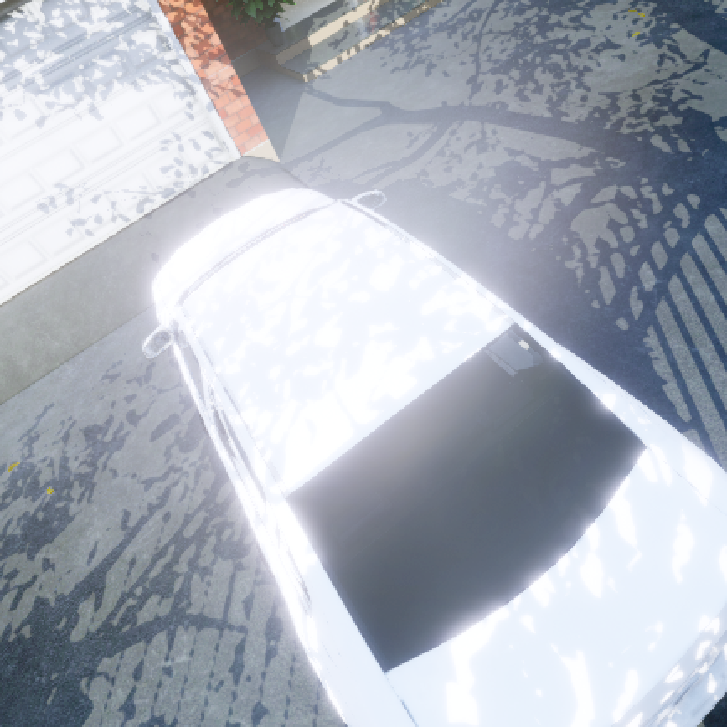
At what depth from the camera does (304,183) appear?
6221mm

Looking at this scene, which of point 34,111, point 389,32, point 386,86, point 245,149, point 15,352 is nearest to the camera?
point 34,111

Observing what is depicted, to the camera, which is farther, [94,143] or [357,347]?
[94,143]

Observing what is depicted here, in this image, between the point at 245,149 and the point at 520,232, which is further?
the point at 245,149

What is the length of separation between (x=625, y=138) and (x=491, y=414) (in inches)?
155

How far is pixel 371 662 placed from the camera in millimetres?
1923

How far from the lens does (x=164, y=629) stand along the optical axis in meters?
3.42

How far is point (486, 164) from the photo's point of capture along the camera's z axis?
5263 millimetres

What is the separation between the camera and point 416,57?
747 centimetres

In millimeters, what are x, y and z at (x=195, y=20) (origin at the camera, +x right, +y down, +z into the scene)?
(-1837, -3737, 5345)

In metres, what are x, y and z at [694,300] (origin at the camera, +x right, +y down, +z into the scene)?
(2.18, -0.44, 3.60)

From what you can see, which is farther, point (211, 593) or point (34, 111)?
point (34, 111)

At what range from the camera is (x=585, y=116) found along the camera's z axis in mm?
5235

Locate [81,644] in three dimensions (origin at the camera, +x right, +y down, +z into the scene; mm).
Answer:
(-1773, 1724, 3537)

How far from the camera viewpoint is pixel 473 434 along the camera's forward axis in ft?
7.53

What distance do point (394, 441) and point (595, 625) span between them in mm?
1391

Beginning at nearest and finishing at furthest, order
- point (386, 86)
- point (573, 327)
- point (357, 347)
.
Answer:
point (357, 347)
point (573, 327)
point (386, 86)

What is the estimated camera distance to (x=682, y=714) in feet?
6.47

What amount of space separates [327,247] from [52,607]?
3.09 metres

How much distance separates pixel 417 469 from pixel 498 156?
4.09 metres

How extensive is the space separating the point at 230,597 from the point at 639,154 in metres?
4.74

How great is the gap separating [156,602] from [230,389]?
1.92m

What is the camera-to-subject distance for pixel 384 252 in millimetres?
2623
